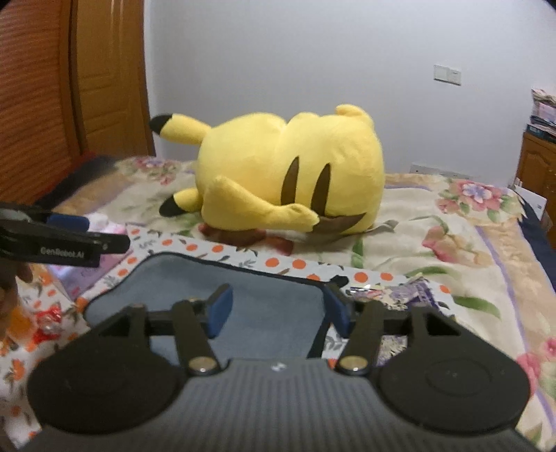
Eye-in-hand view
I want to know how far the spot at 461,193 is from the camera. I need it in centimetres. 62.9 cm.
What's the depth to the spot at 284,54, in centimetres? The spot at 284,54 sits about 126.8 cm away.
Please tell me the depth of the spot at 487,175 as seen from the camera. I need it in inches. Roughly 48.3 in from the viewpoint.
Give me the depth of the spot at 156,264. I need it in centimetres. 38.4 cm.
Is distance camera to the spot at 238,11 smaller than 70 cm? No.
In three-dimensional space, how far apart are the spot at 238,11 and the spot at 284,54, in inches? About 17.5 in apart.
